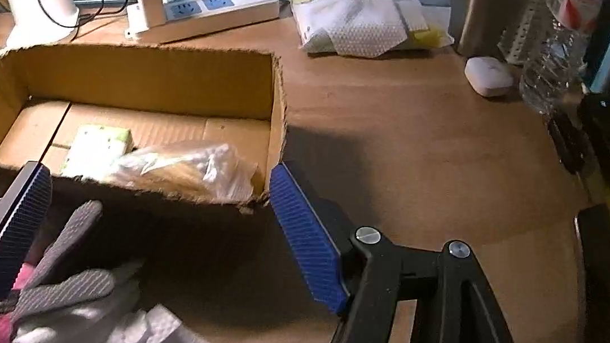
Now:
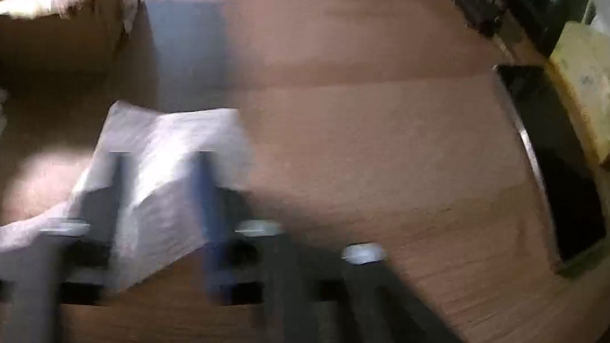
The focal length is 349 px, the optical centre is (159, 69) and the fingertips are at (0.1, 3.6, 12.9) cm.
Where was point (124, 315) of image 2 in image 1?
out of view
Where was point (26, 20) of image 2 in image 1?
[187, 203]
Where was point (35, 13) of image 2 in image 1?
[200, 197]
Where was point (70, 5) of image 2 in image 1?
[253, 198]
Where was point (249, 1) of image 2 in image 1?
[385, 139]
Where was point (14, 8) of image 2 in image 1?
[165, 180]
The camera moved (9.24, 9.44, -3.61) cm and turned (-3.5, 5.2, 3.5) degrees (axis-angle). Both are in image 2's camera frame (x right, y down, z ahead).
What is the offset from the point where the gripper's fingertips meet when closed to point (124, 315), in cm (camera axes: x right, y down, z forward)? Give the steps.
In image 1: out of view, so can't triangulate
Estimated depth ≈ 13.2 cm
Right of the camera ≈ -1.6 cm
Down from the camera ≈ 11.4 cm
Offset = (right, down, depth) − fingertips = (-1.6, 11.4, 13.2) − (0.1, 3.6, 12.9) = (-1.7, 7.8, 0.3) cm
Would the fingertips close on that exact spot? no
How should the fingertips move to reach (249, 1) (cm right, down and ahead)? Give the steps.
In image 1: (385, 139)
Lens distortion: too large to triangulate
Estimated depth ≈ 30.1 cm
Right of the camera ≈ 8.0 cm
Down from the camera ≈ -6.1 cm
Offset = (right, down, depth) − fingertips = (8.0, -6.1, 30.1) − (0.1, 3.6, 12.9) = (7.9, -9.7, 17.2) cm
Would the fingertips close on that exact spot? no
